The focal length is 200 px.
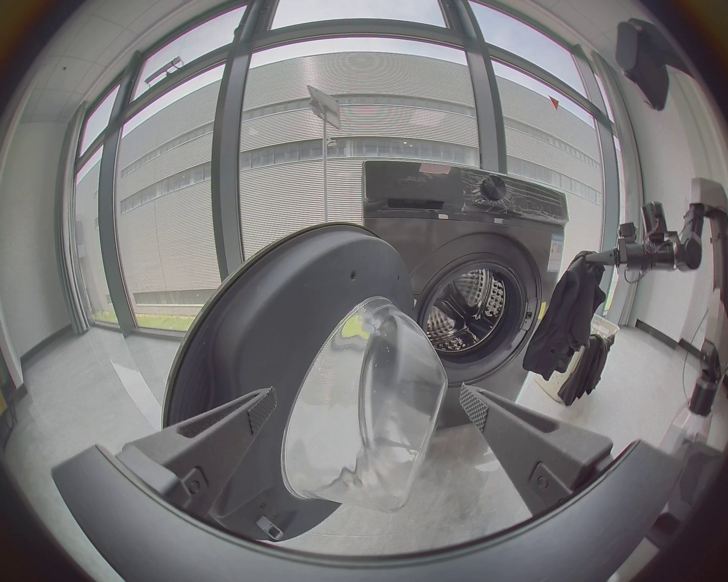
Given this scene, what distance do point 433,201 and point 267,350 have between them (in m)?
0.406

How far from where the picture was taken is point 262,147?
0.903 m

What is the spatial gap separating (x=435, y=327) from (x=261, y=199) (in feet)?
3.738

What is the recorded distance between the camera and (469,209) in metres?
0.384

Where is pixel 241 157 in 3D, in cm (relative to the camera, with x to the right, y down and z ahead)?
(-72.7, -79.3, 91.0)

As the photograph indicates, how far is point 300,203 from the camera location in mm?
1012

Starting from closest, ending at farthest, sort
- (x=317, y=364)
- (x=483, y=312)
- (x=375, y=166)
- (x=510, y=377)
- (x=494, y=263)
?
1. (x=317, y=364)
2. (x=375, y=166)
3. (x=494, y=263)
4. (x=510, y=377)
5. (x=483, y=312)

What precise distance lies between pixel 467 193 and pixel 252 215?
1114 millimetres

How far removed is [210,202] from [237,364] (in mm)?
1246

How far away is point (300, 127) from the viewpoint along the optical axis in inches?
34.60

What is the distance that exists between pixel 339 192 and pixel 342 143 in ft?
0.926

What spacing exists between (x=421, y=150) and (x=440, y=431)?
134.8 centimetres

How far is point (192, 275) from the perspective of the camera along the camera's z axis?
1.039 metres

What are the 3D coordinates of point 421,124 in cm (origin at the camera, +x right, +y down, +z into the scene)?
(32.5, -94.4, 88.0)

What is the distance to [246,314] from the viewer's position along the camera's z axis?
10.4 centimetres

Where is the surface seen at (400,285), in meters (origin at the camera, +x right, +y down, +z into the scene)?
(0.058, -0.008, 0.314)

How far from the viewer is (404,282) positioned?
33.2 cm

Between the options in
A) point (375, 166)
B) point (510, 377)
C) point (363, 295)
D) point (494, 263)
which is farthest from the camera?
point (510, 377)

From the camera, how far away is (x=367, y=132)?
89.6cm

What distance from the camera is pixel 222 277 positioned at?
984 millimetres

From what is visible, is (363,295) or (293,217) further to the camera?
(293,217)

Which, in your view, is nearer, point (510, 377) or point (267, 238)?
point (510, 377)
